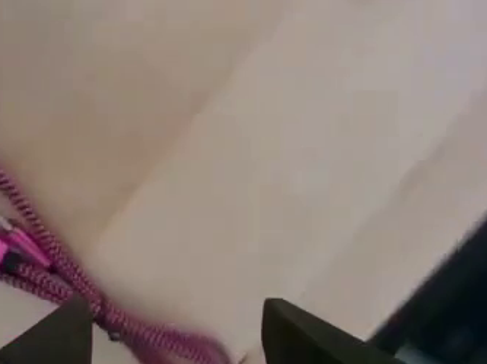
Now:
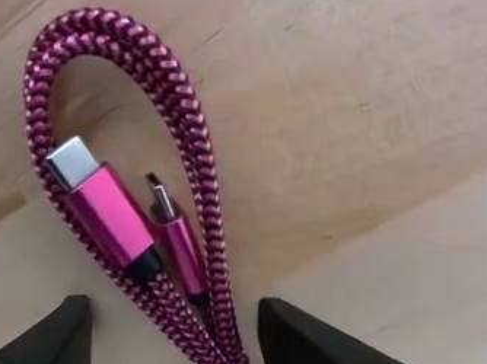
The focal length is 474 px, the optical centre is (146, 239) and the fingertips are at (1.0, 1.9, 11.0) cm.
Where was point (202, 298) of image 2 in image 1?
[53, 267]
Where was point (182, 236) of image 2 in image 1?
[23, 238]
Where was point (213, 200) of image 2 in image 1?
[28, 210]
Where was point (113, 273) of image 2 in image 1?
out of view
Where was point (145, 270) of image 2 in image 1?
[10, 264]
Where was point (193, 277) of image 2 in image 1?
[41, 257]
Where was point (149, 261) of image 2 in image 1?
[11, 258]
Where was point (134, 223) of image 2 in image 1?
out of view
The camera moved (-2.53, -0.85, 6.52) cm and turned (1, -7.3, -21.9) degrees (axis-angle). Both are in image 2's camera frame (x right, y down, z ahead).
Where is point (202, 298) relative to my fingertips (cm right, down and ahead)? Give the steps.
Match in image 1: (53, 267)
Lens distortion: small
Without the rotation = (53, 267) rotated by (-1, 7.3, 21.9) degrees = (108, 250)
Parallax in x = 108 - 202 = -94 px
Pixels from centre = 108 - 146 = -38 px
Depth = (focal length * move right - pixels from centre * move ahead) / parallax = (474 * (-2.53) - (-38) * 6.52) / (-94) = (-1199.22 - (-247.76)) / (-94) = -951.46 / (-94) = 10.1 cm
Right of the camera = (x - centre x) * depth / focal length = (202 - 146) * 10.1 / 474 = 1.2 cm
Down from the camera = (y - centre y) * depth / focal length = (298 - 239) * 10.1 / 474 = 1.3 cm
From the fingertips = (right, down, depth) - fingertips = (1.2, 1.3, 10.1) - (1.0, 1.9, 11.0) = (0.2, -0.6, -0.9) cm
If I closed now, would that point be between the fingertips? yes
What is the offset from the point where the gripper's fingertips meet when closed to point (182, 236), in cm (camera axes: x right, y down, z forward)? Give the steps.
Match in image 1: (23, 238)
Lens distortion: small
Without the rotation = (23, 238) rotated by (-1, 7.3, 21.9) degrees = (92, 213)
Parallax in x = 92 - 182 = -90 px
Pixels from centre = 92 - 146 = -54 px
Depth = (focal length * move right - pixels from centre * move ahead) / parallax = (474 * (-2.53) - (-54) * 6.52) / (-90) = (-1199.22 - (-352.08)) / (-90) = -847.14 / (-90) = 9.4 cm
Right of the camera = (x - centre x) * depth / focal length = (182 - 146) * 9.4 / 474 = 0.7 cm
Down from the camera = (y - centre y) * depth / focal length = (236 - 239) * 9.4 / 474 = -0.1 cm
From the fingertips = (right, down, depth) - fingertips = (0.7, -0.1, 9.4) - (1.0, 1.9, 11.0) = (-0.3, -2.0, -1.6) cm
If I closed now, would that point be between the fingertips? no
